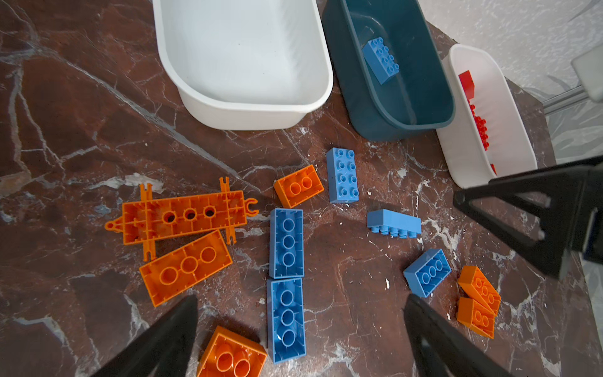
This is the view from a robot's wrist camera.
1. What's the distance to the white tub near (243, 54) from the camera position? Spell it out.
twenty-seven centimetres
2. Determine the physical width of the blue brick near (340, 157). Spell it out.
four centimetres
3. Sanity check: how long is the small orange plastic brick near (296, 187) really? Spell it out.
five centimetres
4. How much is the width of the small orange plastic brick near (296, 187)? Spell it out.
three centimetres
5. How far would I have to move to get from the blue brick near (340, 157) to the small orange plastic brick near (296, 187) in a straight line? Spell it out.
seven centimetres
